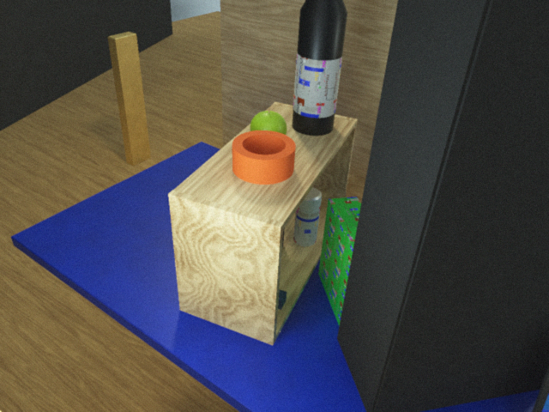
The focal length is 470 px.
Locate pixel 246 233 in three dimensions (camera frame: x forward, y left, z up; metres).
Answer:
(0.749, 0.044, -0.044)

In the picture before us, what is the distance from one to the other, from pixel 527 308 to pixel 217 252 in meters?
0.48

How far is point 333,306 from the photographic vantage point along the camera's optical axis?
3.087 feet

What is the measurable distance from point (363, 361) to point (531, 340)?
0.837 ft

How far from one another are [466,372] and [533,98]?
1.490 ft

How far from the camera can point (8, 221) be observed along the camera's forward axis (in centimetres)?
247.0

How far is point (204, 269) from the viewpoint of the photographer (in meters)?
0.84

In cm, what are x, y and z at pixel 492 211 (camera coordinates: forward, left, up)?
(54.3, -25.0, -0.6)

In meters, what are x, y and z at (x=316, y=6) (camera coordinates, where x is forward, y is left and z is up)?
(0.841, -0.075, 0.354)

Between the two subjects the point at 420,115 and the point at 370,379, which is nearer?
the point at 420,115

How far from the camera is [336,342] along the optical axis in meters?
0.88

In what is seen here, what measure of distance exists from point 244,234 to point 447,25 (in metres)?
0.42

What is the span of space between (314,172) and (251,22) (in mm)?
682

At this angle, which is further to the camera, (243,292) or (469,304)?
(243,292)

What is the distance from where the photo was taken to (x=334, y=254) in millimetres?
904

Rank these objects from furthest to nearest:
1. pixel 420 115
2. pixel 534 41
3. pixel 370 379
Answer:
pixel 370 379, pixel 420 115, pixel 534 41

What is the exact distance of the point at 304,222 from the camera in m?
1.04

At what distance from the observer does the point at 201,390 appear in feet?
5.63

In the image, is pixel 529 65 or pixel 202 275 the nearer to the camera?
pixel 529 65

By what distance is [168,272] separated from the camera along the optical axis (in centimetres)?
101.4

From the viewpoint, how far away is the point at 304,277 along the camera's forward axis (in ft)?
3.29

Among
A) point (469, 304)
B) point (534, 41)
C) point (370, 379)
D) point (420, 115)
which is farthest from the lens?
point (370, 379)

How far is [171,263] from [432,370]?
0.58 m
